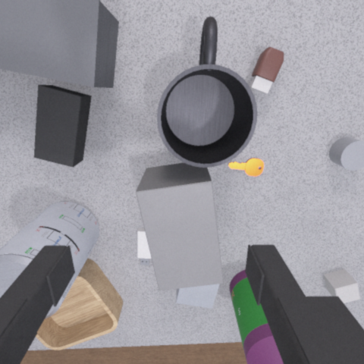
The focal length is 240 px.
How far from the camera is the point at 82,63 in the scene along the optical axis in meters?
0.189

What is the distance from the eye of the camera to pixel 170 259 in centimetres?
23.9

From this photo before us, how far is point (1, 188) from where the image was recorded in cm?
29.0

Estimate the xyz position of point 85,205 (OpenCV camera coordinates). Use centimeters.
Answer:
(-11.9, 2.9, 29.8)

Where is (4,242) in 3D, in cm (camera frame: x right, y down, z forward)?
(-23.3, 7.9, 31.6)

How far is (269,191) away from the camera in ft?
0.960

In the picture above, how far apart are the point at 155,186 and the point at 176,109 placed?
89 millimetres

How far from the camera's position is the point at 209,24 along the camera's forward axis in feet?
0.585

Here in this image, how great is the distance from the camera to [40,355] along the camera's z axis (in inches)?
51.21

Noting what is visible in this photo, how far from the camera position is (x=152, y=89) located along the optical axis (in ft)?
0.827

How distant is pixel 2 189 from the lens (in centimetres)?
29.0

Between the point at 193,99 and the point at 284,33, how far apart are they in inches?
4.13

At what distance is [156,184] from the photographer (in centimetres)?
22.4

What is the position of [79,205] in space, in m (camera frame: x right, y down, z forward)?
(-0.123, 0.029, 0.291)

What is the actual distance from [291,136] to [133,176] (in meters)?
0.184

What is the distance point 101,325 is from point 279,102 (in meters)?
0.366
